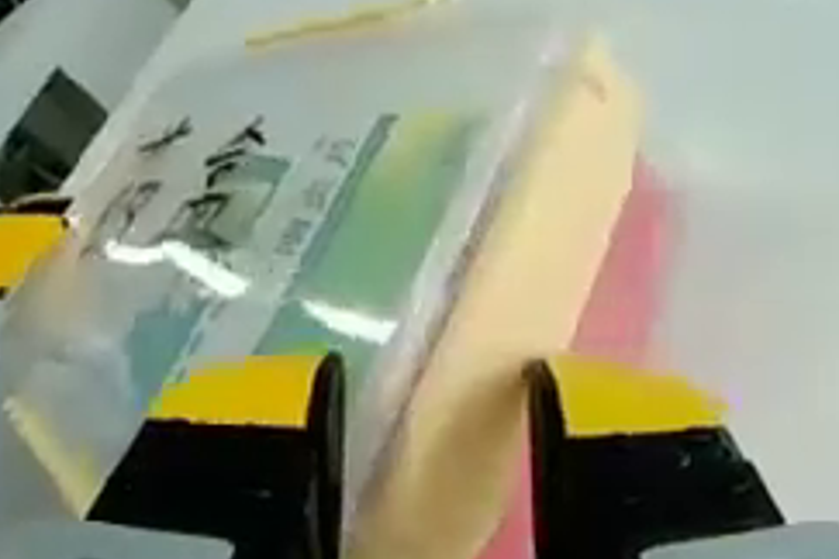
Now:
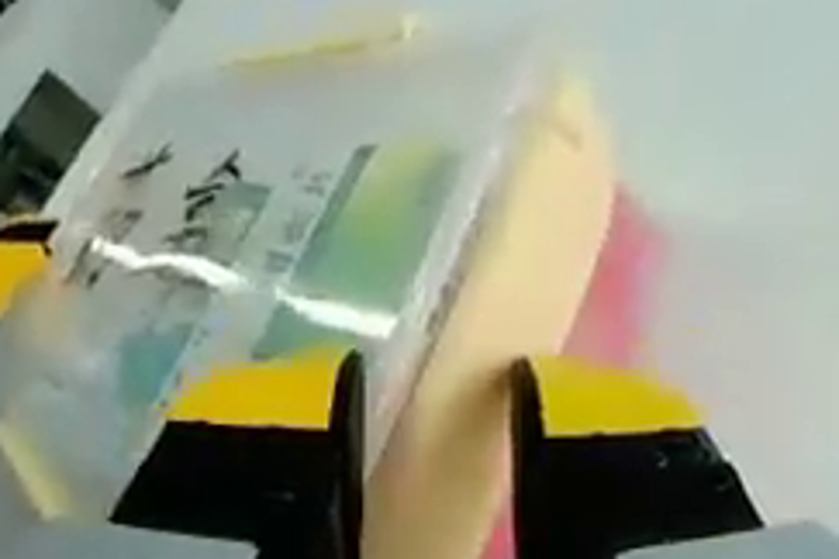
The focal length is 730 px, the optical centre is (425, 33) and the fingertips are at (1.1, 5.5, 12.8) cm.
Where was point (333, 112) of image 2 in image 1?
[356, 80]
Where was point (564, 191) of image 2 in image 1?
[586, 153]
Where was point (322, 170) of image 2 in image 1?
[344, 139]
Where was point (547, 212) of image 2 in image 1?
[569, 174]
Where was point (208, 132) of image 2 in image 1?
[229, 105]
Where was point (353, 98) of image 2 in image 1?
[377, 65]
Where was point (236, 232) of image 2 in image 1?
[254, 207]
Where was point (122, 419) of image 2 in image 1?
[133, 397]
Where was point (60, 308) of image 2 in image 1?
[72, 289]
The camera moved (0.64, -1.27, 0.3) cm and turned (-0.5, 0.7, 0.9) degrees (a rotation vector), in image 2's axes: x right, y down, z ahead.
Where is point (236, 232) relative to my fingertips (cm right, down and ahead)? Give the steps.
In image 1: (254, 207)
Lens distortion: too large to triangulate
Depth by eye ≈ 18.4 cm
Right of the camera ≈ -5.0 cm
Down from the camera ≈ 5.3 cm
From the fingertips = (right, down, depth) - fingertips = (-5.0, 5.3, 18.4) - (1.1, 5.5, 12.8) = (-6.1, -0.2, 5.6) cm
Is that point where the fingertips would close? no
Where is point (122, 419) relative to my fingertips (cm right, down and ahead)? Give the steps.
In image 1: (133, 397)
Lens distortion: too large to triangulate
Depth by eye ≈ 16.5 cm
Right of the camera ≈ -8.2 cm
Down from the camera ≈ 10.5 cm
From the fingertips = (right, down, depth) - fingertips = (-8.2, 10.5, 16.5) - (1.1, 5.5, 12.8) = (-9.3, 5.0, 3.7) cm
Is that point where the fingertips would close? no
